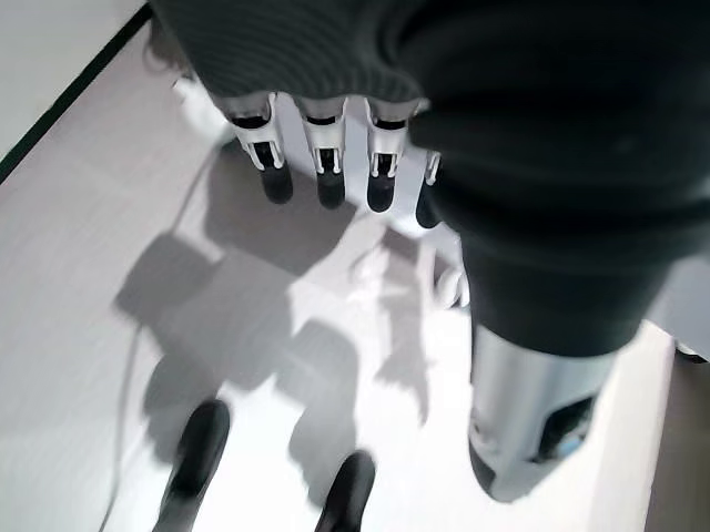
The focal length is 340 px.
Which has more distance from the camera: pixel 324,486 or pixel 653,416? Reply in plain English. Answer: Pixel 653,416 is the more distant one.
Pixel 246,235 — depth (inches)? Reply in plain English. Answer: Approximately 25.4 in.
Is pixel 27,398 more remote from the camera than pixel 280,509? (yes/no) Answer: No.
Looking at this photo, what's the depth of pixel 415,505 (inches)? Reply in plain English. Answer: Maybe 28.1 in.
Estimate how far from the lens pixel 287,495 is. Use inches. Reply in plain English. Answer: Approximately 24.8 in.
Could you work out the distance between pixel 415,505 and pixel 653,416 (inches)? Reply in plain English. Answer: 30.9 in or so.
